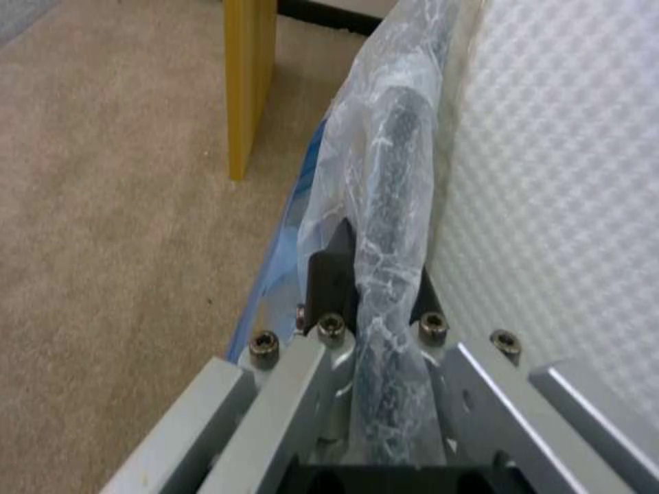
Comparing how far point (x=368, y=350) and point (x=56, y=353) are from the camera, the farther is point (x=56, y=353).
Looking at point (x=338, y=298) and point (x=64, y=82), the one further back is point (x=64, y=82).
In camera coordinates, point (x=206, y=304) has a depth of 46.6 cm.
The straight-line distance between point (x=338, y=298) and point (x=42, y=436) is 41.6 cm.
The distance from the camera to point (x=42, y=436) is 35.1 cm.
